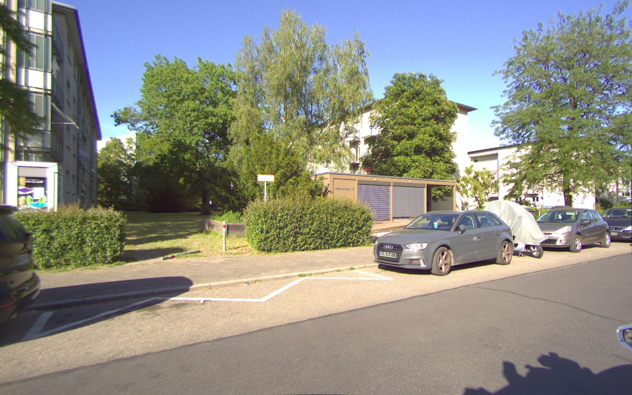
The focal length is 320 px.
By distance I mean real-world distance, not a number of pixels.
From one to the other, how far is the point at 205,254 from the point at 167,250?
1.22 meters

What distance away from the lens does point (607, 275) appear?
22.0 ft

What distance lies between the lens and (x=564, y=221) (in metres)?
11.4

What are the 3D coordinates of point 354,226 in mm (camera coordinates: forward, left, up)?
(11778, -1323, -924)

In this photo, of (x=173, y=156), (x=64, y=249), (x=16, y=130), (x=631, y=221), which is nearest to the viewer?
(x=64, y=249)

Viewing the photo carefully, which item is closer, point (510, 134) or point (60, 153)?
point (60, 153)

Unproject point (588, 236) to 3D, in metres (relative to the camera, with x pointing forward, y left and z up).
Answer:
(11.84, -9.86, -1.30)

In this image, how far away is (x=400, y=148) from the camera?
93.2 feet

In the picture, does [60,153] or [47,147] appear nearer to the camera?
[47,147]

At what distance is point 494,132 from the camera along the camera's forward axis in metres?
30.2

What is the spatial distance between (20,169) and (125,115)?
1221 inches

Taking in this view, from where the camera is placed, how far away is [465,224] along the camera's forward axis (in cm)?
843

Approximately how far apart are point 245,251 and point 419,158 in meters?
21.7

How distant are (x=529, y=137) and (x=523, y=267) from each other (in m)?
26.8

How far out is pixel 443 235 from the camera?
290 inches

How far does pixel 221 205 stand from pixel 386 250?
12.7 metres

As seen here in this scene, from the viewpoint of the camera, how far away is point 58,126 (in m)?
18.2

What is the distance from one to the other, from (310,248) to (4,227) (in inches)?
298

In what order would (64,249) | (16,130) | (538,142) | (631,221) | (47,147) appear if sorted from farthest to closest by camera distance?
(538,142), (47,147), (631,221), (16,130), (64,249)

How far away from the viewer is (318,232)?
434 inches

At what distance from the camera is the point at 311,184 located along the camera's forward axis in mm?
17184

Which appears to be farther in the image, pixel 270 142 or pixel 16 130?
pixel 270 142

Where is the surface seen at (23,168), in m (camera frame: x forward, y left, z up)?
(8.48, 7.70, 0.79)
